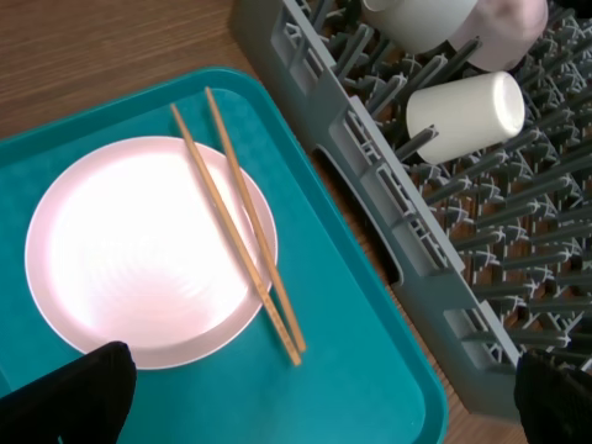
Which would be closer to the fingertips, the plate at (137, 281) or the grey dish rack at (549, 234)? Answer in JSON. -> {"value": "plate"}
